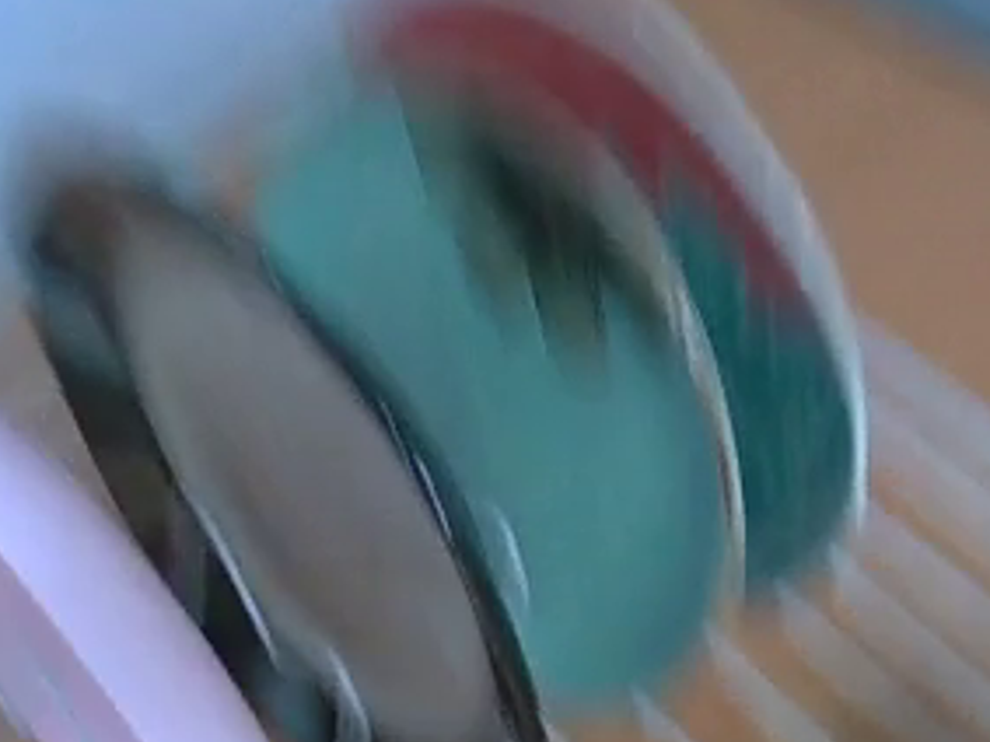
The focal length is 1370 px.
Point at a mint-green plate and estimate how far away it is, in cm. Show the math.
Pixel: (578, 442)
Edges: (350, 97), (693, 650)
Size in the image = √((693 - 350)² + (650 - 97)²) = 651 px
Real size ≈ 17.7 cm
Depth = focal length · real size / size in the image = 1370 · 17.7 / 651 = 37.2 cm
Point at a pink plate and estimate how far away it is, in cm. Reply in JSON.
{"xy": [96, 659], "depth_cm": 25.8}
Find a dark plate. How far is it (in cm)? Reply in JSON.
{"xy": [208, 460], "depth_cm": 36.4}
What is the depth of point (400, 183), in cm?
37.3
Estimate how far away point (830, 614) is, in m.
0.465
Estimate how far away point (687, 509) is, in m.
0.353
